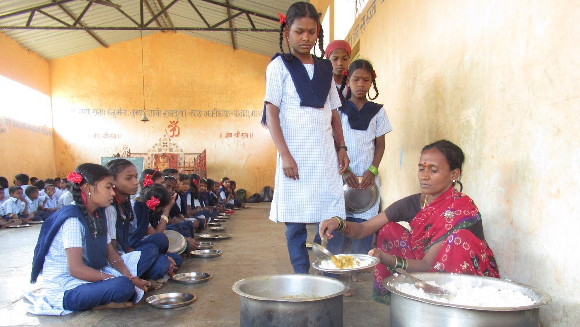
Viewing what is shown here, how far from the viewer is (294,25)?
2.25 metres

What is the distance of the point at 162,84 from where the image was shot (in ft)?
47.8

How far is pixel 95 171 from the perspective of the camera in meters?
2.43

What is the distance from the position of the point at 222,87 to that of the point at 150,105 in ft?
8.99

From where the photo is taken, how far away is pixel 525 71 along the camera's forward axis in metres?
1.85

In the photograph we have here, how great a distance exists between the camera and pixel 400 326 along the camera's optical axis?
1407 millimetres

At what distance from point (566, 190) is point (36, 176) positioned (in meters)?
14.8

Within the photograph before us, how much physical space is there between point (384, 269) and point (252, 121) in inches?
509

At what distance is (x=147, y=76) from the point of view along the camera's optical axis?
14555 millimetres

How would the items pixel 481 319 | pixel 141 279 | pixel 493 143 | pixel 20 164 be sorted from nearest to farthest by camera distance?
pixel 481 319 → pixel 493 143 → pixel 141 279 → pixel 20 164

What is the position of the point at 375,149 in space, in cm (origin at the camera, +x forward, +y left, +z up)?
(304, -66, 11)

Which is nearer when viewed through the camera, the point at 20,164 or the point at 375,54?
the point at 375,54

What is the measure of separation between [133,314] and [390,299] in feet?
4.82

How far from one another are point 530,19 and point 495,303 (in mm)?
1291

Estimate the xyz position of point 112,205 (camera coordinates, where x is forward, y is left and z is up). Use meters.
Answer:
(2.84, 1.28, -0.31)

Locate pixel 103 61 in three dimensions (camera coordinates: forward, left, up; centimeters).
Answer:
(1451, 687, 376)

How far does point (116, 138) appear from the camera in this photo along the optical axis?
1437 cm

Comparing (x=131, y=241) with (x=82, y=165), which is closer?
(x=82, y=165)

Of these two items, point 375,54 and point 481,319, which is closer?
point 481,319

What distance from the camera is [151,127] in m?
14.4

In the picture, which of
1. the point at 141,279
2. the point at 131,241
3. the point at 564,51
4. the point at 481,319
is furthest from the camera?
the point at 131,241

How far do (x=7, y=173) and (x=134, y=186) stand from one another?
35.5 ft

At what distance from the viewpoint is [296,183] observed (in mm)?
2305
